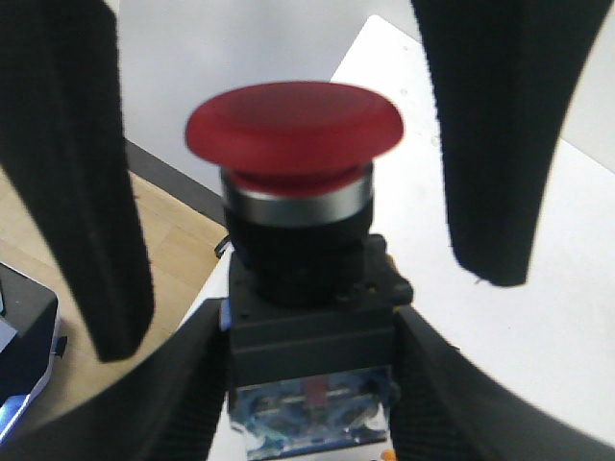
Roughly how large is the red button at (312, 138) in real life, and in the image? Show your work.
Actual span ≈ 3.6 cm
Edge pixels: (185, 138), (400, 138)
Apparent span = 400 − 185 = 215 px
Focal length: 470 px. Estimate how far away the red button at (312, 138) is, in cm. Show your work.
Distance from the camera = focal length × actual span / apparent span = 470 × 3.6 / 215 = 7.9 cm
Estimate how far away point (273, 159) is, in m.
0.072
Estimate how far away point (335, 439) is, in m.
0.102
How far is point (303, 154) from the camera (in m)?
0.072
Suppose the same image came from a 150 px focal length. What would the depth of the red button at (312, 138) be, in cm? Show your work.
Distance from the camera = focal length × actual span / apparent span = 150 × 3.6 / 215 = 2.5 cm
